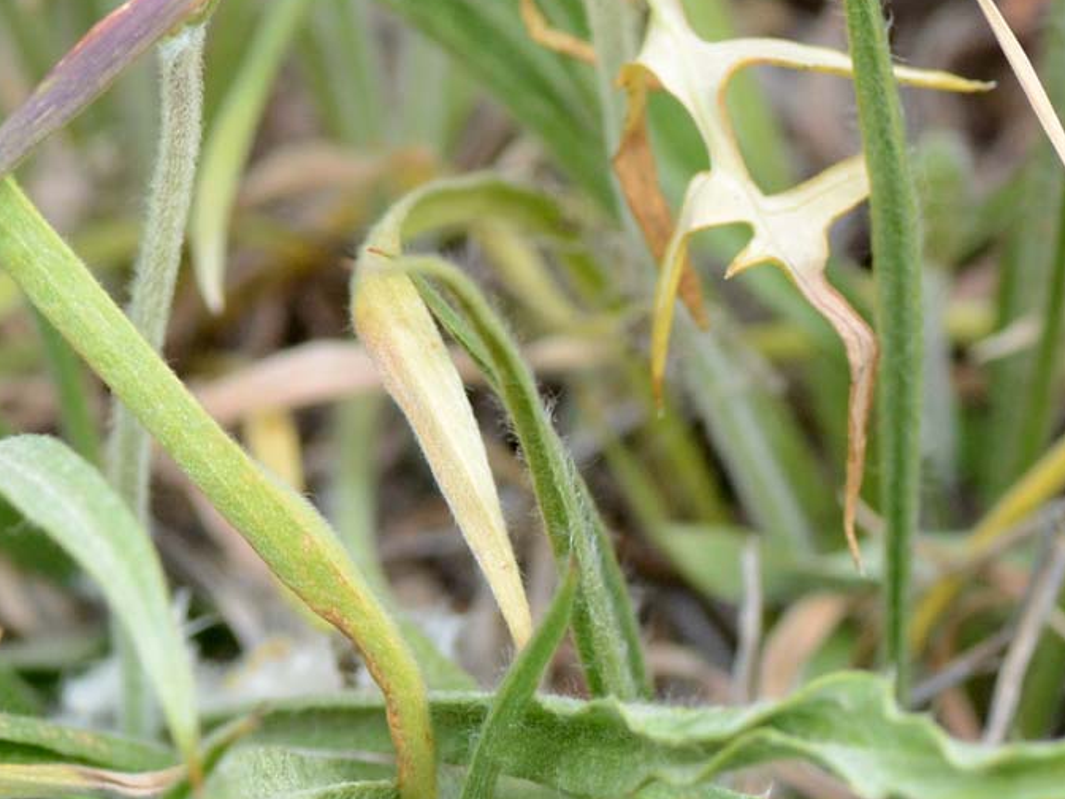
How much distance separates the camera from the curled dry leaf at <436, 409>? Measure in centimetres. No need to be exact. Answer in a sentence. The distance from the camera to the curled dry leaf at <436, 409> is 17 centimeters.
